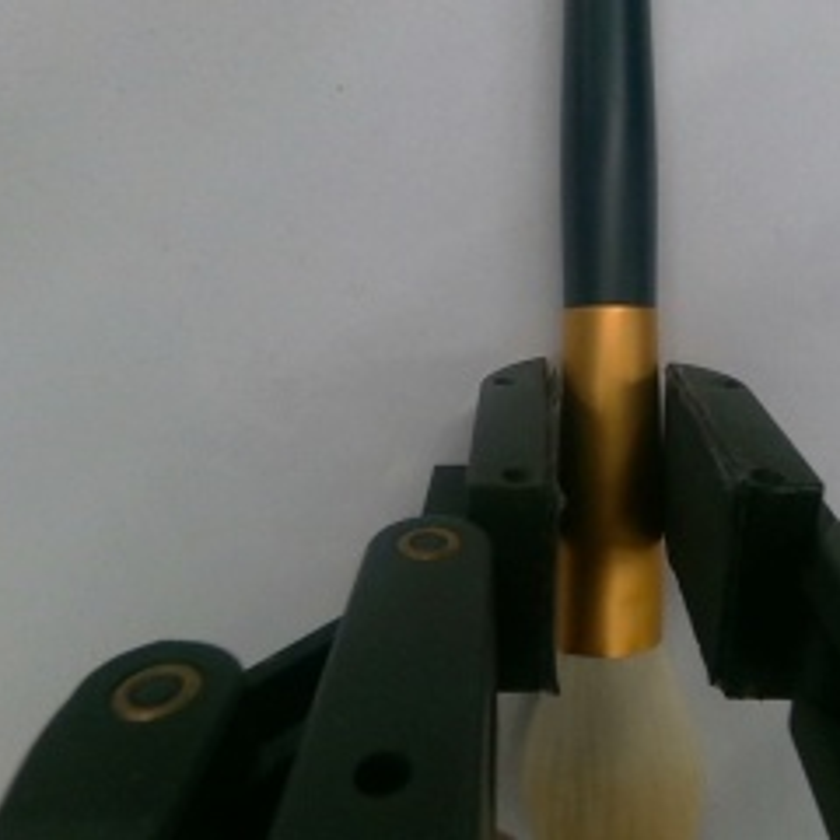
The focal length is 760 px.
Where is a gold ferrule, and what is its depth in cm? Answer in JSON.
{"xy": [610, 376], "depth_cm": 8.9}
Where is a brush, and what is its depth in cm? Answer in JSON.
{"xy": [610, 768], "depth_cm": 9.3}
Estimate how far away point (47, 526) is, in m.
0.107
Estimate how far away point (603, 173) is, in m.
0.088
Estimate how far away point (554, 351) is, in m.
0.110
